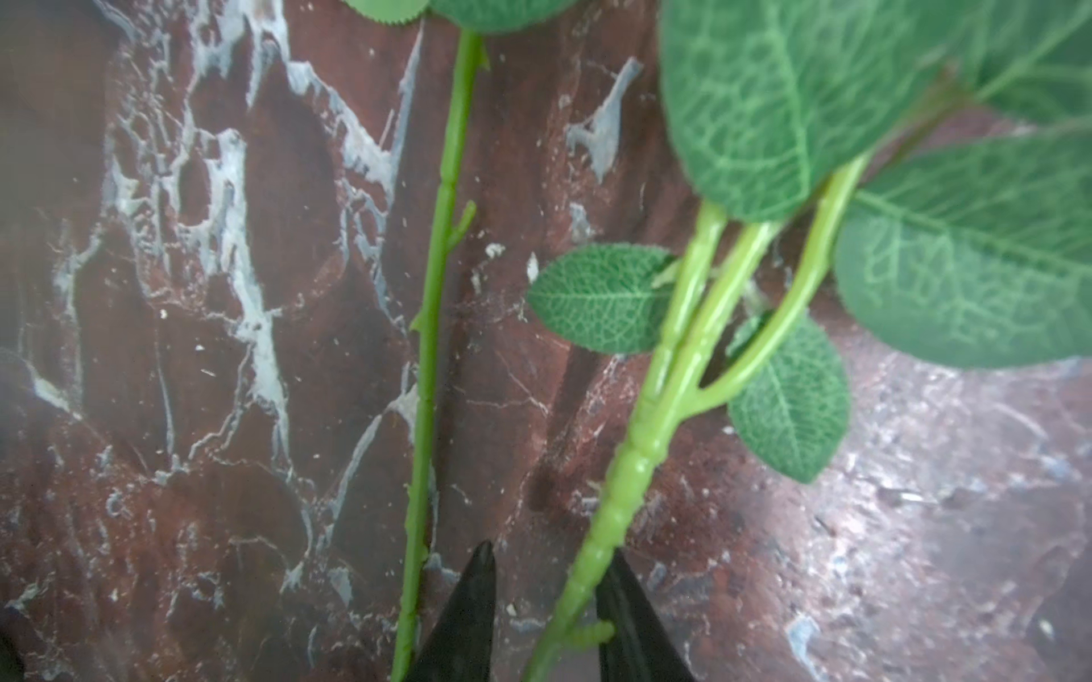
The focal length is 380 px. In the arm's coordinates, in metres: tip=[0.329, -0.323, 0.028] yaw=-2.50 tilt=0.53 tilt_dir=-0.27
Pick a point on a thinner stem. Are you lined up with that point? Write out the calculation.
Thinner stem: at (431, 330)
Spot straight below the gripper: (561, 528)
Gap right in the image ≈ -0.039 m
Gap up in the image ≈ 0.052 m
Image right, in the arm's axes = (cos(yaw), sin(yaw)) = (cos(-2.50), sin(-2.50)) = (-0.801, -0.598)
Image up, in the arm's axes = (-sin(yaw), cos(yaw)) = (0.598, -0.801)
Move = gap right * image right + gap up * image up = -0.039 * (-0.801, -0.598) + 0.052 * (0.598, -0.801) = (0.062, -0.018) m
Goal = tip + move = (0.329, -0.323) + (0.062, -0.018) = (0.391, -0.341) m
Length of the move = sqrt(0.062^2 + (-0.018)^2) = 0.065 m
Lined up (within 0.02 m)? 0.065 >= 0.02, so no
